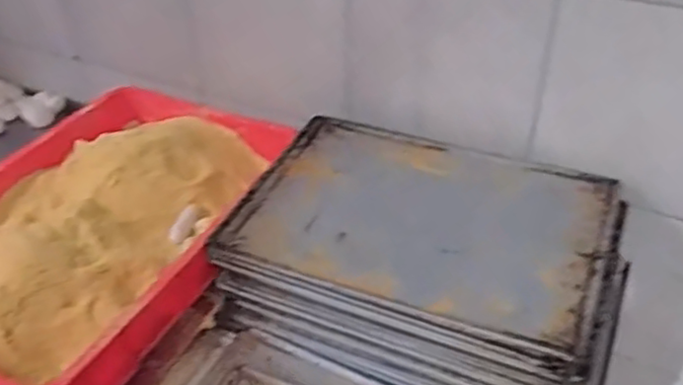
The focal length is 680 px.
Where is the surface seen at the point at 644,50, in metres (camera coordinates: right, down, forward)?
(0.369, -0.173, 0.833)

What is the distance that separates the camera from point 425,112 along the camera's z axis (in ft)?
3.371

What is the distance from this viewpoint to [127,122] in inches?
51.92

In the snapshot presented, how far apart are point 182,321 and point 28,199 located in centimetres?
40.7

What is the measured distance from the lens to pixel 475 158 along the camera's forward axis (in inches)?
39.39

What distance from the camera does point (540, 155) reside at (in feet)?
3.179

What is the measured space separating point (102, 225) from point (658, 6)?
0.827m

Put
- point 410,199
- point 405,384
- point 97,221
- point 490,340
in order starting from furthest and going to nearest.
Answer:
1. point 97,221
2. point 410,199
3. point 405,384
4. point 490,340

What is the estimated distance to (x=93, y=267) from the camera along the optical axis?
3.195ft

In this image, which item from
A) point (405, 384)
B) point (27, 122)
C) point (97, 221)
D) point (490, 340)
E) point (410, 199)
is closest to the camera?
point (490, 340)

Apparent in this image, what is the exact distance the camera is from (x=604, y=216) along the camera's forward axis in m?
0.878

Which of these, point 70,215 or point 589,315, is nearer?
point 589,315

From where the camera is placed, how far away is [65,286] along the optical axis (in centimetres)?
94.8

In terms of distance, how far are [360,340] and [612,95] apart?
450mm

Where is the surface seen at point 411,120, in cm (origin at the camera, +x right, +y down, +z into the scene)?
(10.5, -10.8, 103.5)

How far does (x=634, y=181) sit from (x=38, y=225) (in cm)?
86.4

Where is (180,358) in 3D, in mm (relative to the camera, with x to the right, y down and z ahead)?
(-216, 223, 916)

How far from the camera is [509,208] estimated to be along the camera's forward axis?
907 mm

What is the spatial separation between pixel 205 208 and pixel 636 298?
0.706 m

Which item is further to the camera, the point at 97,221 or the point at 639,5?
the point at 97,221

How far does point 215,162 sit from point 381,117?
295mm

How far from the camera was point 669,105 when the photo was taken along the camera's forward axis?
85.1 centimetres

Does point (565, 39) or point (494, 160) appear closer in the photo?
point (565, 39)
